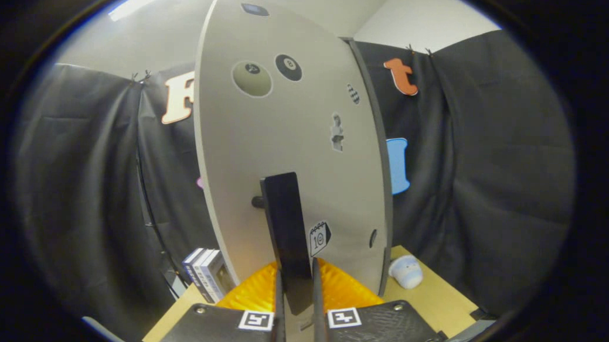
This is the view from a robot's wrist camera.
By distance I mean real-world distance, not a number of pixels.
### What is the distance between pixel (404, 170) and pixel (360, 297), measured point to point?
~324 mm

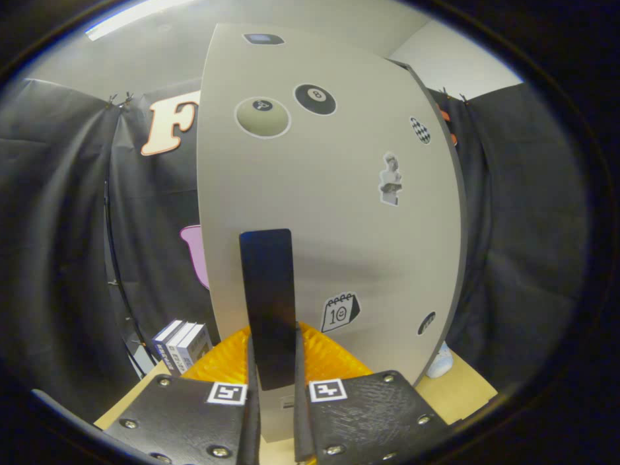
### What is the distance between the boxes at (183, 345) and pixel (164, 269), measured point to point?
~142 mm

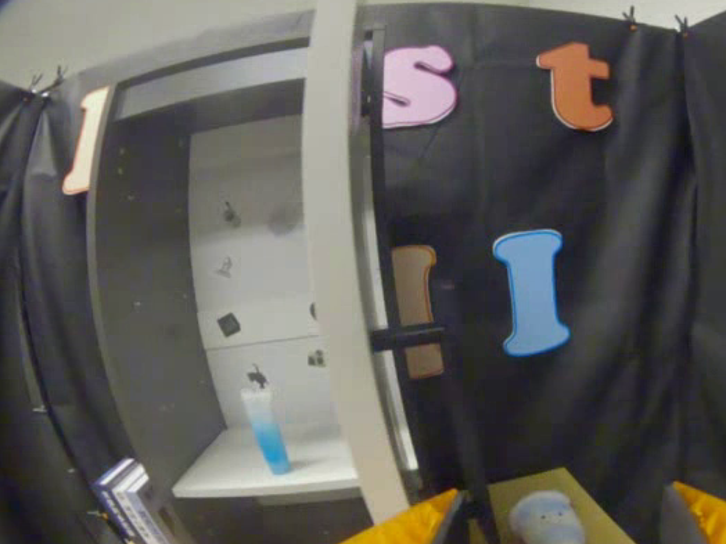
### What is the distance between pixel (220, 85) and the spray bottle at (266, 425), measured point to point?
~534 mm

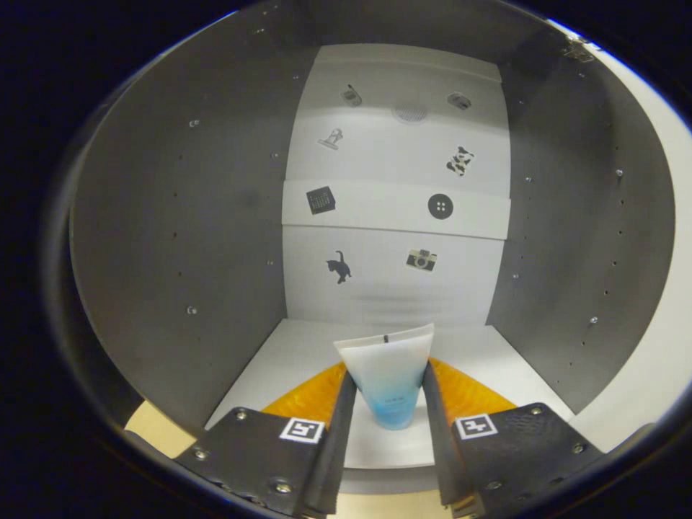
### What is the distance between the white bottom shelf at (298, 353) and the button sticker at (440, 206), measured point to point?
~304 mm

